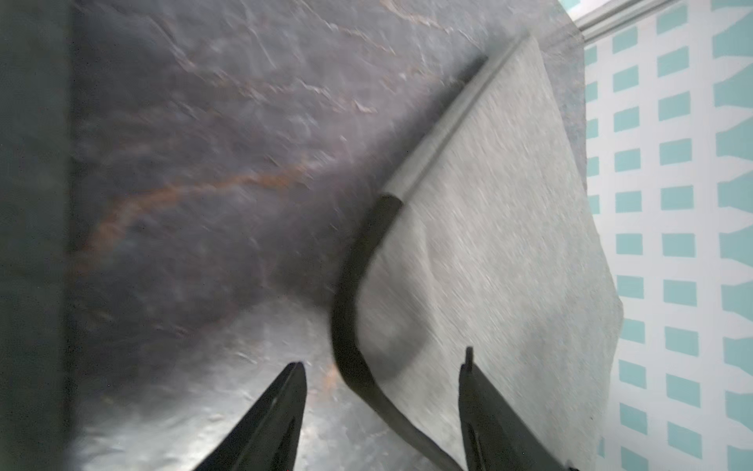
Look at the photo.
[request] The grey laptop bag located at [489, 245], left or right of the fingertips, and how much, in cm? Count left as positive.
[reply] -6.9
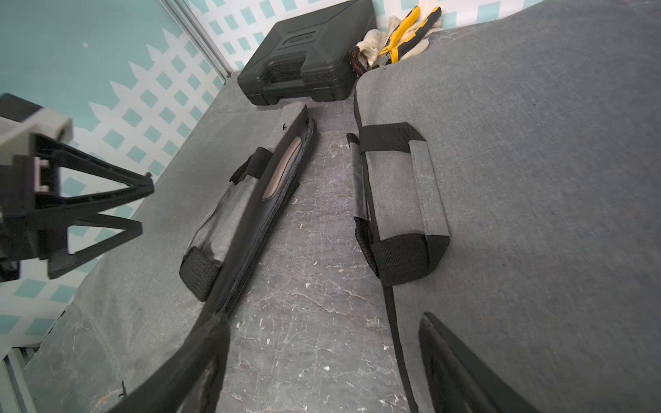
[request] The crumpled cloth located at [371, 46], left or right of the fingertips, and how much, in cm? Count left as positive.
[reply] -7.2
